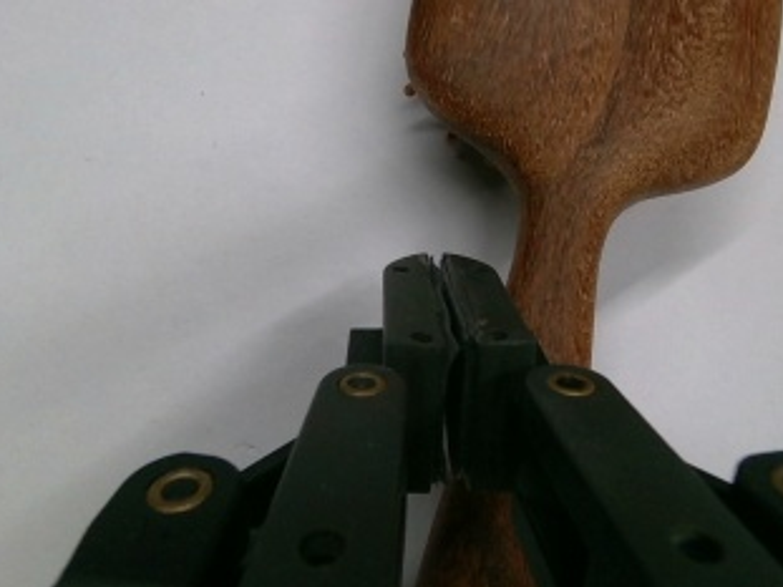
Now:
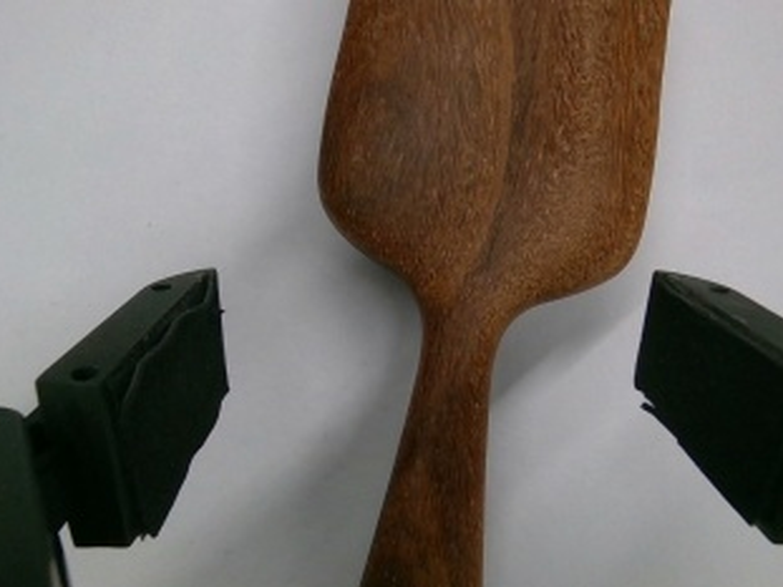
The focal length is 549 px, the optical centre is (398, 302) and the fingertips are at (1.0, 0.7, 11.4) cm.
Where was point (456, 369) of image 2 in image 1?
[564, 253]
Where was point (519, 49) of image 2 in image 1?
out of view
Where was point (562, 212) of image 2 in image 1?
[687, 88]
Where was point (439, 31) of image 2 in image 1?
out of view
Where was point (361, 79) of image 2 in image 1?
out of view
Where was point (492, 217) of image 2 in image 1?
[609, 86]
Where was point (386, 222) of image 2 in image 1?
[488, 88]
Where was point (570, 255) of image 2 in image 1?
[692, 137]
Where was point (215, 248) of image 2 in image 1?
[273, 125]
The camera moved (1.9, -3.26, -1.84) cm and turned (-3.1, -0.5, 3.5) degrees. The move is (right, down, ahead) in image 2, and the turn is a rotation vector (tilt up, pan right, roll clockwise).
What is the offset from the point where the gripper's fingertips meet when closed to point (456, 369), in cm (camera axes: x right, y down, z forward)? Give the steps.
Match in image 1: (564, 253)
Lens distortion: small
Without the rotation = (564, 253) rotated by (3.1, 0.5, -3.5) degrees = (566, 212)
Shift in y = 212 - 369 = -157 px
Pixels from centre = 212 - 302 = -90 px
Depth = (focal length × move down - pixels from centre × move ahead) / shift = (549 × (-3.26) - (-90) × (-1.84)) / (-157) = (-1789.74 - 165.6) / (-157) = -1955.34 / (-157) = 12.5 cm
Right of the camera = (x - centre x) × depth / focal length = (456 - 398) × 12.5 / 549 = 1.3 cm
Down from the camera = (y - centre y) × depth / focal length = (369 - 302) × 12.5 / 549 = 1.5 cm
From the fingertips = (right, down, depth) - fingertips = (1.3, 1.5, 12.5) - (1.0, 0.7, 11.4) = (0.3, 0.8, 1.1) cm
Between the fingers? maybe
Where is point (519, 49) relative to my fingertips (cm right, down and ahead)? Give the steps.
Match in image 1: out of view, so can't triangulate
Depth ≈ 12.9 cm
Right of the camera = (x - centre x) × depth / focal length = (519 - 398) × 12.9 / 549 = 2.8 cm
Down from the camera = (y - centre y) × depth / focal length = (49 - 302) × 12.9 / 549 = -5.9 cm
From the fingertips = (right, down, depth) - fingertips = (2.8, -5.9, 12.9) - (1.0, 0.7, 11.4) = (1.8, -6.6, 1.5) cm
Between the fingers? no
